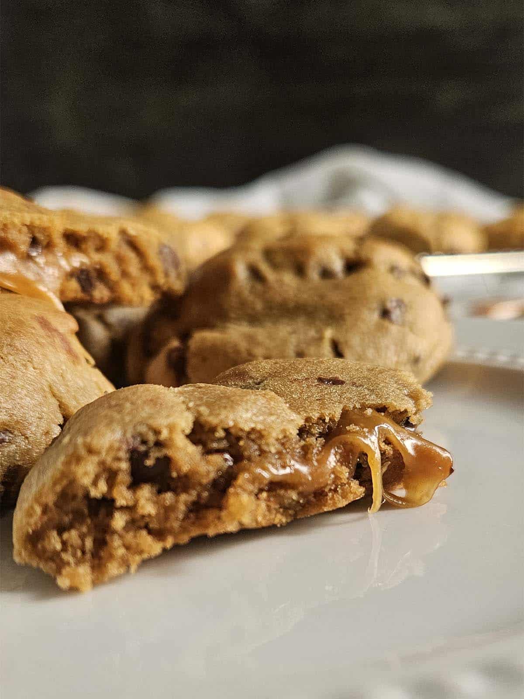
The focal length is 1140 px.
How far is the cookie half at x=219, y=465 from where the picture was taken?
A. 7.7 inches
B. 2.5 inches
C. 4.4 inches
A. 7.7 inches
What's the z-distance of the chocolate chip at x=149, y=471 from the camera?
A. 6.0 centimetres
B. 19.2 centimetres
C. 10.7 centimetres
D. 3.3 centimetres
B. 19.2 centimetres
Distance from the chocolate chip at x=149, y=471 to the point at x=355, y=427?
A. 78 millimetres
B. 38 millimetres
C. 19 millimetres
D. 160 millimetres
B. 38 millimetres
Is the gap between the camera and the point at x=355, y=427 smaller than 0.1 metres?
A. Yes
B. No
B. No
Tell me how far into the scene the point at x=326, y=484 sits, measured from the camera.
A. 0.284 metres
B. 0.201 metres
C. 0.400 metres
B. 0.201 metres
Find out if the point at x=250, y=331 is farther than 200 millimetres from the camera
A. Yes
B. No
A. Yes
